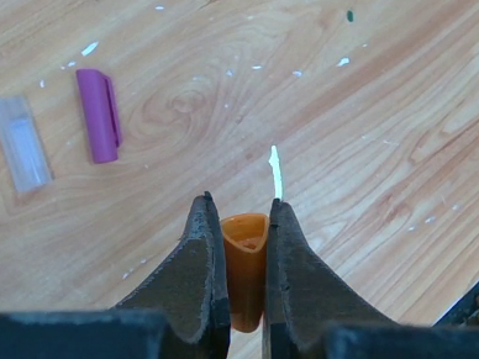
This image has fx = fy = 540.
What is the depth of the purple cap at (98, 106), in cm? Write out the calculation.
Actual size ≈ 4.0 cm
Edges: (92, 69), (109, 160)
Apparent size = √((109 − 92)² + (160 − 69)²) = 93 px
Depth = focal length × actual size ÷ apparent size = 540 × 4.0 ÷ 93 = 23.2 cm
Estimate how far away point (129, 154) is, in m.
0.245
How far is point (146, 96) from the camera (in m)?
0.249
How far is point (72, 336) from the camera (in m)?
0.034
